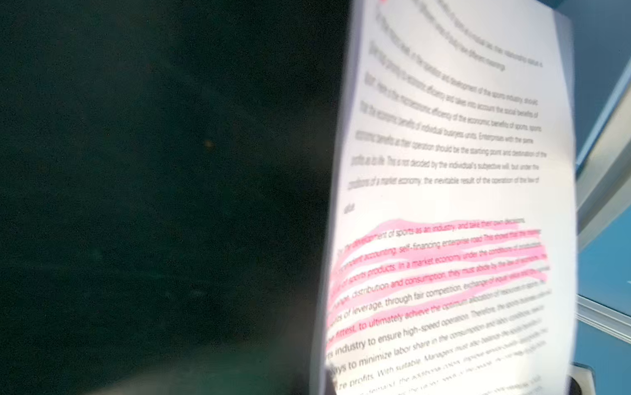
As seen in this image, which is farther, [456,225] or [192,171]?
[456,225]

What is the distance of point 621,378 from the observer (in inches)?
18.21

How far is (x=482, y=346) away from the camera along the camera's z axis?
0.415ft

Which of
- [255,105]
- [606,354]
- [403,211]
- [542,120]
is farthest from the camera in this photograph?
[606,354]

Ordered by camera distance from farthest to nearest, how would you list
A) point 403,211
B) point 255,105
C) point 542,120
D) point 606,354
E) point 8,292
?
1. point 606,354
2. point 542,120
3. point 403,211
4. point 255,105
5. point 8,292

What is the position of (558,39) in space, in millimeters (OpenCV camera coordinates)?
(105, -63, 127)

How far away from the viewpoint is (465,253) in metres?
0.12

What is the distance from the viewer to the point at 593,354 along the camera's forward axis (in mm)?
488

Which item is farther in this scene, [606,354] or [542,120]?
[606,354]

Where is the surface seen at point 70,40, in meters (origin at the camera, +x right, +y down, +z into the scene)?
(-0.034, -0.020, 0.040)

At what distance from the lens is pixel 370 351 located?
102mm

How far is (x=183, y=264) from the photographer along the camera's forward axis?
0.07 meters

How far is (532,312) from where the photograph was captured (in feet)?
0.46

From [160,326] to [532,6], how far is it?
163 mm

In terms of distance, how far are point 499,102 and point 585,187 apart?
0.363 feet

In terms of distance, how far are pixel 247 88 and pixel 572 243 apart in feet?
0.61

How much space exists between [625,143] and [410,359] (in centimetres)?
13.6

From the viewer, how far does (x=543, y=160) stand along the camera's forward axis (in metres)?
0.14

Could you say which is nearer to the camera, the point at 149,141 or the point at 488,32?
the point at 149,141

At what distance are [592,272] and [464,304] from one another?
1.403 feet

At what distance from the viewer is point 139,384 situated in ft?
0.21

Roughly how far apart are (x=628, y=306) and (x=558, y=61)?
1.696 feet

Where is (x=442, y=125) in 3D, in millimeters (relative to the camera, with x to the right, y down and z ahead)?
(42, -22, 95)
